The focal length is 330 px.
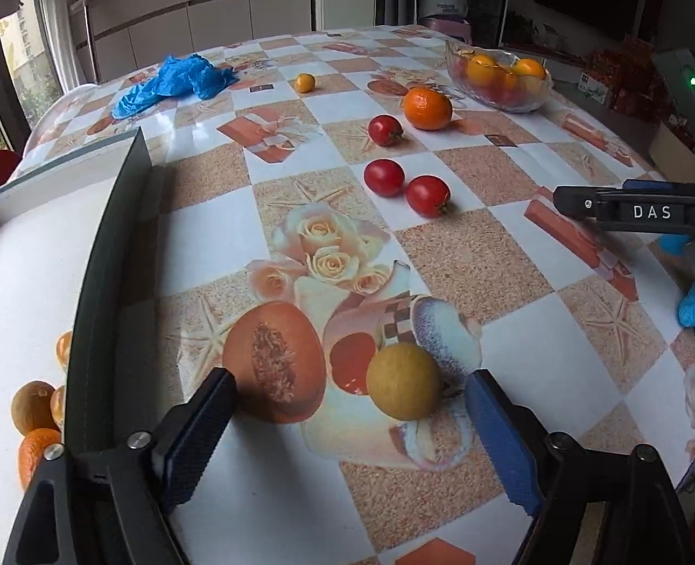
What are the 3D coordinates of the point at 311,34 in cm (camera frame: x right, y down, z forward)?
(-6.9, -46.5, 49.4)

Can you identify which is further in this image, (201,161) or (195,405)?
(201,161)

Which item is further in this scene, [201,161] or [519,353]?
[201,161]

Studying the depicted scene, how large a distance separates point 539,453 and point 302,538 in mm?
79

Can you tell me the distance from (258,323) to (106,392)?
0.075m

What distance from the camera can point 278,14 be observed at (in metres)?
1.148

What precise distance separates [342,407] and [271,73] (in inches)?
15.07

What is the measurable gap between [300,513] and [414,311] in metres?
0.094

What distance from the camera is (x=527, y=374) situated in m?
0.122

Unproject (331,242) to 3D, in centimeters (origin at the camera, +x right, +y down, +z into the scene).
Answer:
(-0.8, -2.0, 16.5)

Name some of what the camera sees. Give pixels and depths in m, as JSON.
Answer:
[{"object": "small yellow fruit", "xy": [304, 82], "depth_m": 0.282}, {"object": "small yellow-brown fruit", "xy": [403, 381], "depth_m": 0.100}]

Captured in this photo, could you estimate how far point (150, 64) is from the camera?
109.8 centimetres

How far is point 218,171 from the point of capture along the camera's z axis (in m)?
0.206

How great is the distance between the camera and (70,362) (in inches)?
3.32

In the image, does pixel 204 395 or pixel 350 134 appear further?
pixel 350 134

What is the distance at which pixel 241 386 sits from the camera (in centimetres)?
12.0

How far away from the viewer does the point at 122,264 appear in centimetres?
15.1

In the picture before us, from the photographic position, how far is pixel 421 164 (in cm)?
21.0
